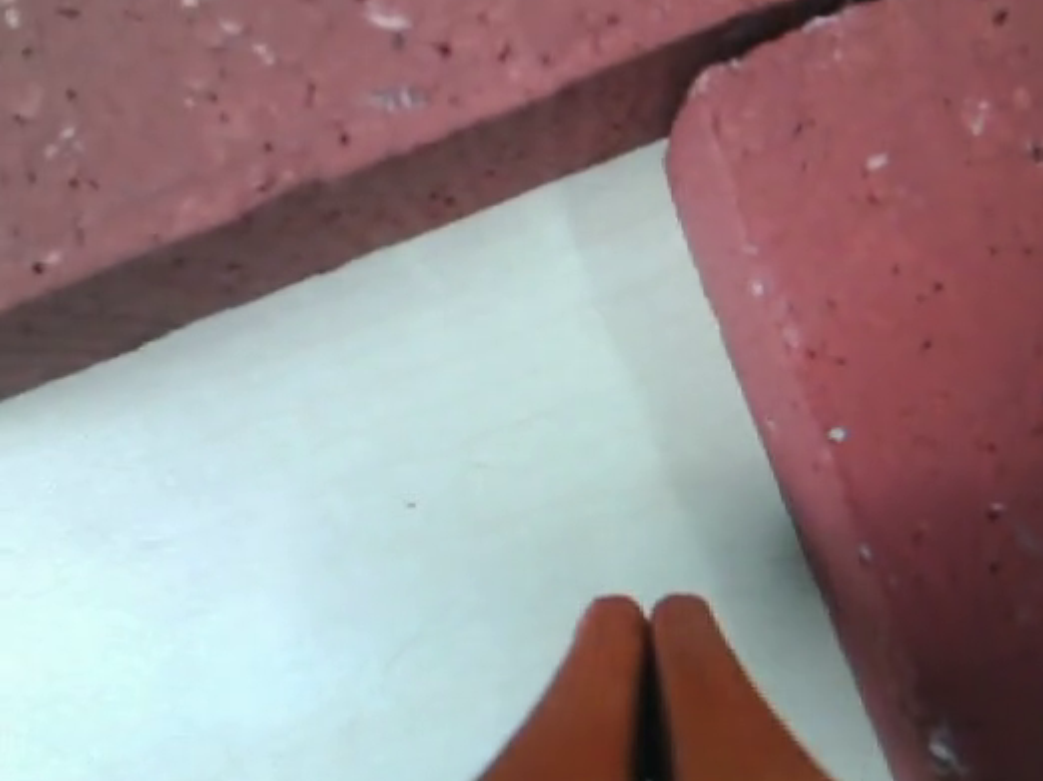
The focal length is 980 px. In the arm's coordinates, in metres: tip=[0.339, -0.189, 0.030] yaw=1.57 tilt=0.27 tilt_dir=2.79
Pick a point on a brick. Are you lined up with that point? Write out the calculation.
Brick: pixel (974, 202)
Where the gripper would land: (623, 584)
Error right in the image ≈ 0.034 m
Error up in the image ≈ 0.056 m
Image right, in the arm's axes = (cos(yaw), sin(yaw)) = (cos(1.57), sin(1.57)) = (0.001, 1.000)
Image up, in the arm's axes = (-sin(yaw), cos(yaw)) = (-1.000, 0.001)
Move = error right × image right + error up × image up = 0.034 × (0.001, 1.000) + 0.056 × (-1.000, 0.001) = (-0.056, 0.034) m
Target = tip + move = (0.339, -0.189) + (-0.056, 0.034) = (0.283, -0.155) m
Distance to move = √((-0.056)² + 0.034²) = 0.066 m
Lined up (within 0.02 m)? 0.066 ≥ 0.02, so no
